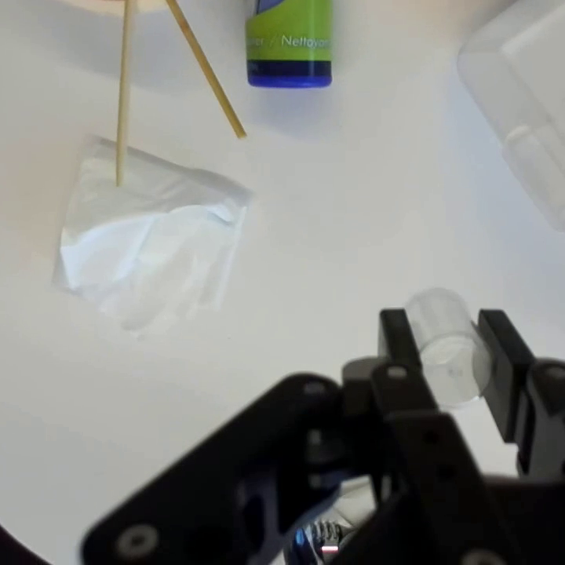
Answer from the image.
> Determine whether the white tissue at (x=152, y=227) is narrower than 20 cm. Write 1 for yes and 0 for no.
1
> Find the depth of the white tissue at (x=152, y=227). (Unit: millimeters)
388 mm.
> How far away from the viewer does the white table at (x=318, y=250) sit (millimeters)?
405 mm.
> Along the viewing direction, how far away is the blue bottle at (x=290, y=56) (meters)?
0.316 m.
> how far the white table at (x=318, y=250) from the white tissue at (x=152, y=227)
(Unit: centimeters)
11.3 cm.
